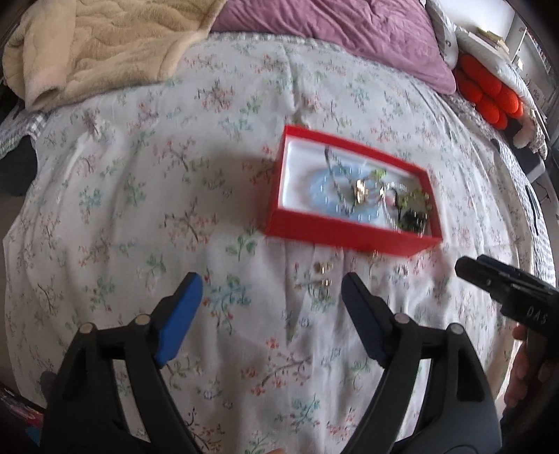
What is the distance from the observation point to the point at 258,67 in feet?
0.914

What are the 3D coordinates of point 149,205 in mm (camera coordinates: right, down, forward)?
(-125, -16, 198)

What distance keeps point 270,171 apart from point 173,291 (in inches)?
6.21

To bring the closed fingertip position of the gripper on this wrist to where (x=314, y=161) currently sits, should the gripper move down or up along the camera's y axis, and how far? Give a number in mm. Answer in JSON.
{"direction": "up", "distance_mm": 91}

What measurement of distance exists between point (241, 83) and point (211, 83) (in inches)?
1.75

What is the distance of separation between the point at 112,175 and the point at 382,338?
1.033ft

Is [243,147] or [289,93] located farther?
[289,93]

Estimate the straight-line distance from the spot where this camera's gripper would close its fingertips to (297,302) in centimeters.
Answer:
6.7

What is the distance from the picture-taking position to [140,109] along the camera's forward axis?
254 mm

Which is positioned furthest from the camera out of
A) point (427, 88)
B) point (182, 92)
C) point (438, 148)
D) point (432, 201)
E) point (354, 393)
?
point (427, 88)

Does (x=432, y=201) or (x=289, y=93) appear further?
(x=289, y=93)

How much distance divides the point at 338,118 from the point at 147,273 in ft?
1.015

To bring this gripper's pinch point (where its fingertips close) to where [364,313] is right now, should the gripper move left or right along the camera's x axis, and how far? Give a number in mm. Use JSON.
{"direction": "right", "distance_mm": 42}

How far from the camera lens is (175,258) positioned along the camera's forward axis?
17.8 cm

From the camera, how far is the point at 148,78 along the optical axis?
0.243 metres

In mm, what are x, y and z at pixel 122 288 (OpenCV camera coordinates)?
(-140, 64, 162)

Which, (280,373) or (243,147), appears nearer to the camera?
(280,373)

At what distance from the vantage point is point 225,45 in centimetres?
29.4

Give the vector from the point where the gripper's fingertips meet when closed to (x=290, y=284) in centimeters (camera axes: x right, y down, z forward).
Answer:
(1.8, 2.2, 5.5)

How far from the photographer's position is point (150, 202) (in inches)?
7.84

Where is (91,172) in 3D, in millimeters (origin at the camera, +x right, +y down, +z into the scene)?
(-255, -68, 222)

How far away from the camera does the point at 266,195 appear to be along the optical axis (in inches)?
8.62

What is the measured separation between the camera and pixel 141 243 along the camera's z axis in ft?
0.595

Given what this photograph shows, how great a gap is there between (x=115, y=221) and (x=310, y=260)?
0.687 feet

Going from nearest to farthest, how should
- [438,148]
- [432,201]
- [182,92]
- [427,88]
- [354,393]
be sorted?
[354,393] → [432,201] → [182,92] → [438,148] → [427,88]

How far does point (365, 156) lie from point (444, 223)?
17.6 centimetres

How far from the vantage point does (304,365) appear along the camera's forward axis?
0.154 metres
